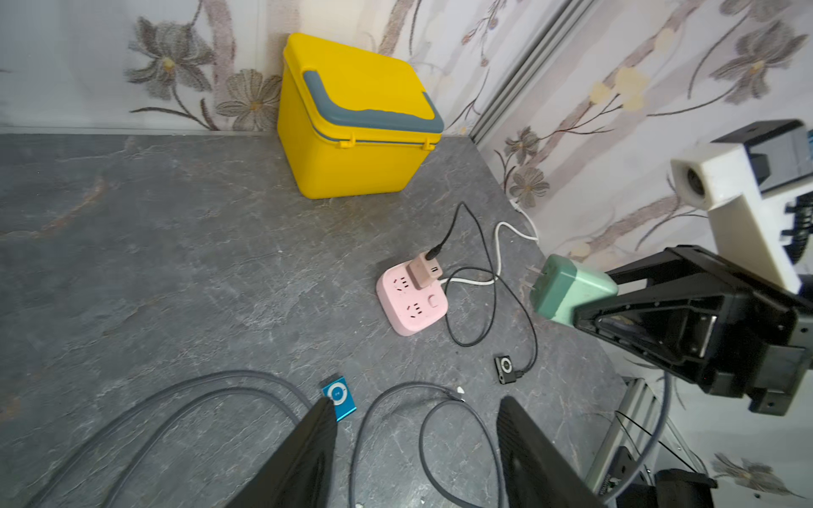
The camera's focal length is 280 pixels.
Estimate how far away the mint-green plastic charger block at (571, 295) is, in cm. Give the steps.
Physical size: about 4.2 cm
Opposite edges: (561, 323), (584, 265)
Size in the image = sqrt((584 - 561)^2 + (323 - 265)^2) = 62 px
Distance = focal length * physical size / size in the image = 280 * 4.2 / 62 = 19.0 cm
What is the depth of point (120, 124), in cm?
37.4
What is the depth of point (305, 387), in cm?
33.2
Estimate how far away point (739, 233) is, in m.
0.17
